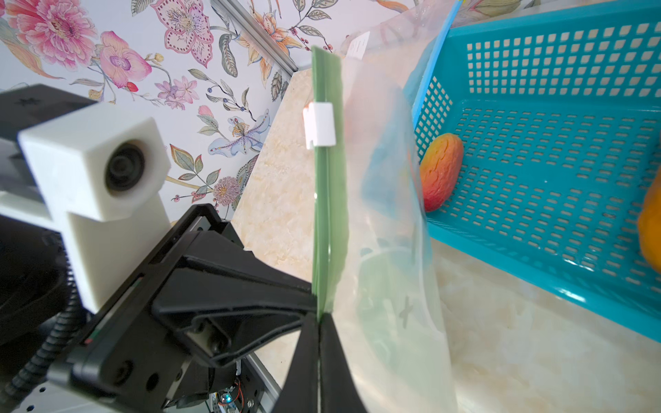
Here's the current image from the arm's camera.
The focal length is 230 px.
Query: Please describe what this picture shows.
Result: A black robotic gripper holds the green-edged opening of a translucent plastic bag above a beige surface, beside a turquoise perforated basket containing artificial-looking fruit, with floral-patterned wallpaper behind.
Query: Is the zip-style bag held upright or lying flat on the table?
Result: The bag is being held upright by the gripper.
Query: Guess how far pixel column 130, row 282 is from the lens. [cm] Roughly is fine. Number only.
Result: 11
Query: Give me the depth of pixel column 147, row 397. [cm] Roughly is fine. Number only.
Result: 10
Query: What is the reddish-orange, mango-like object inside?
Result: The turquoise basket
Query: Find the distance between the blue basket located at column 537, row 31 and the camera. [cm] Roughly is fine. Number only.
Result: 26
